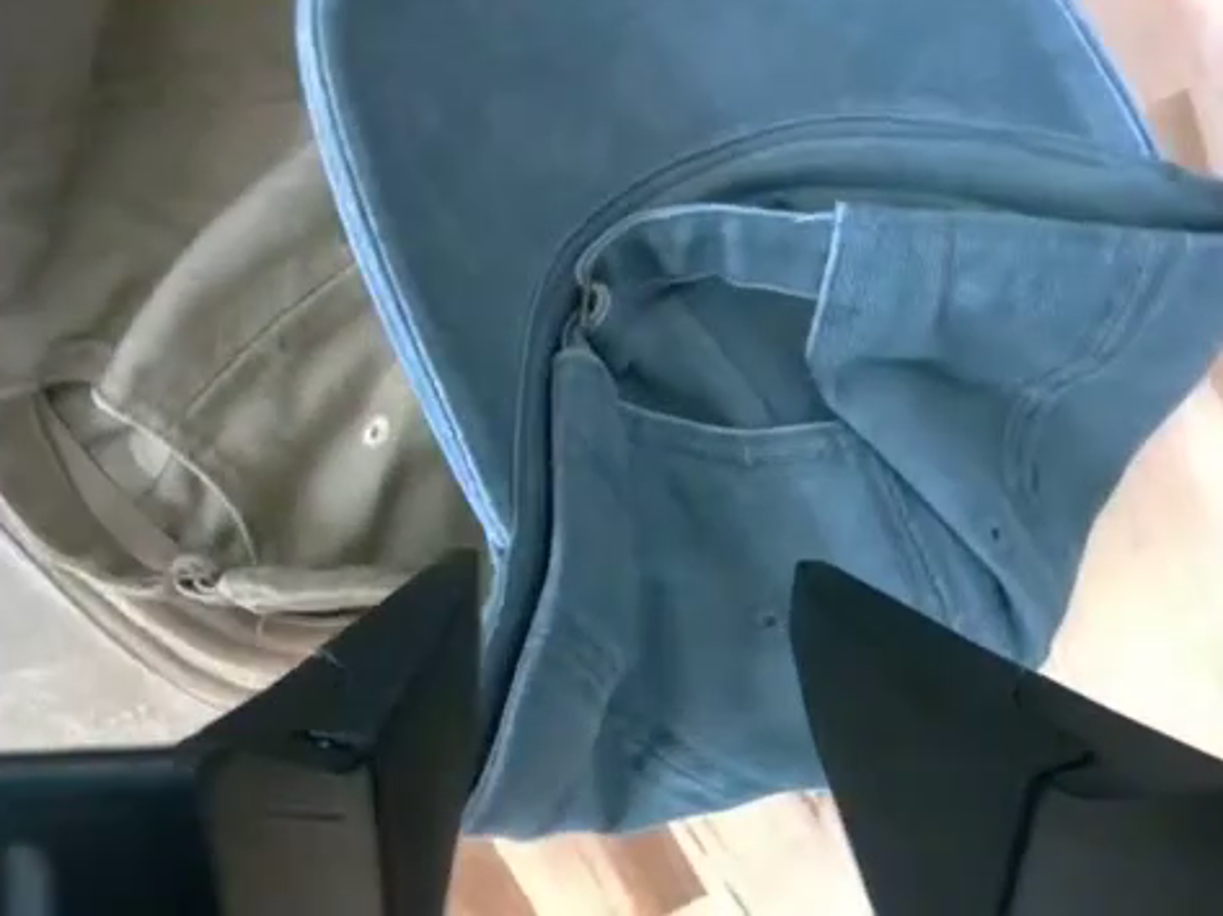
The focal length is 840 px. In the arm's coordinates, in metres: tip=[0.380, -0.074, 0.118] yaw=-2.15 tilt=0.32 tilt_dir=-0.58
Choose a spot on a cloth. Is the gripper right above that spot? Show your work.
Cloth: at (813, 291)
Going straight down, the gripper lands at: (641, 538)
Error right in the image ~ 0.036 m
Error up in the image ~ 0.053 m
Image right, in the arm's axes = (cos(yaw), sin(yaw)) = (cos(-2.15), sin(-2.15)) = (-0.547, -0.837)
Image up, in the arm's axes = (-sin(yaw), cos(yaw)) = (0.837, -0.547)
Move = error right * image right + error up * image up = 0.036 * (-0.547, -0.837) + 0.053 * (0.837, -0.547) = (0.025, -0.059) m
Goal = tip + move = (0.380, -0.074) + (0.025, -0.059) = (0.405, -0.133) m
Length of the move = sqrt(0.025**2 + (-0.059)**2) = 0.064 m
Lined up (within 0.02 m)? 0.064 >= 0.02, so no
